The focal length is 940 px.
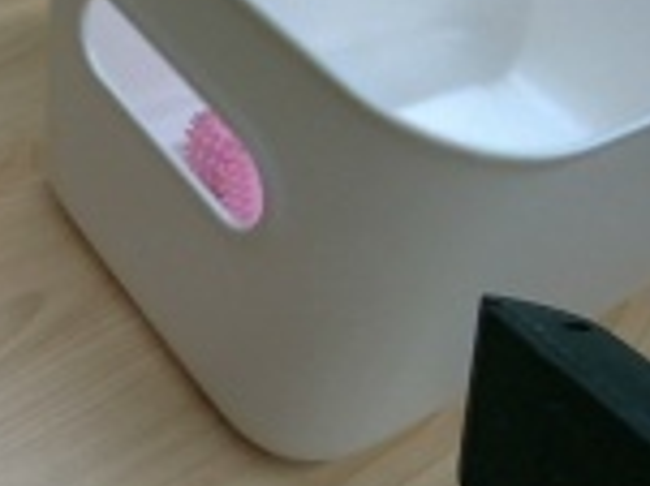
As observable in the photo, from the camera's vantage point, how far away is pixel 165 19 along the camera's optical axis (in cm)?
23.0

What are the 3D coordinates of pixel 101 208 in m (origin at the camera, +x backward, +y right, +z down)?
(-0.303, -0.074, -0.012)

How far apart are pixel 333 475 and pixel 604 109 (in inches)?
8.65

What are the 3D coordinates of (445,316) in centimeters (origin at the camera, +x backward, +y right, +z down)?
(-24.4, 2.9, 1.9)

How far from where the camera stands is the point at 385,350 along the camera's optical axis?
0.814ft

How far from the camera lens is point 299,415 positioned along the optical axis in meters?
0.270

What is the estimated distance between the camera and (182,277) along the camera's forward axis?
27.7 cm

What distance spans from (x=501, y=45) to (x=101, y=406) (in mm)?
266

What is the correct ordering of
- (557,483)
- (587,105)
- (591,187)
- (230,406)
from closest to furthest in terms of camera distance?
(557,483) < (591,187) < (230,406) < (587,105)

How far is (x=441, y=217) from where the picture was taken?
209 mm

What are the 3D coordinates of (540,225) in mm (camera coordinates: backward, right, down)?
(-228, 47, -3)

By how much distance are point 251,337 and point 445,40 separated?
0.244 m

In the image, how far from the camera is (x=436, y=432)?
1.087ft

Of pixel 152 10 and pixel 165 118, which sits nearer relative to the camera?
pixel 152 10

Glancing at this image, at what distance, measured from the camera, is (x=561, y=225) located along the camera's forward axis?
23.7 centimetres

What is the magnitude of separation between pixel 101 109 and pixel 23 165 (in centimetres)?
9.3

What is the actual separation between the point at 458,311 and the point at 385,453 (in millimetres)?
92

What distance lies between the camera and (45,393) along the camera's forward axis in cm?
29.1

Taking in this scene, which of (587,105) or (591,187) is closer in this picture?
(591,187)

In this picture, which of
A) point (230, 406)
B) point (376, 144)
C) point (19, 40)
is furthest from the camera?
point (19, 40)

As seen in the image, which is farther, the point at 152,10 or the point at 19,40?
the point at 19,40

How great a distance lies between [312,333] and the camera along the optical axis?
243 mm

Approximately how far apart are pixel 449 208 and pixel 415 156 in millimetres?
17
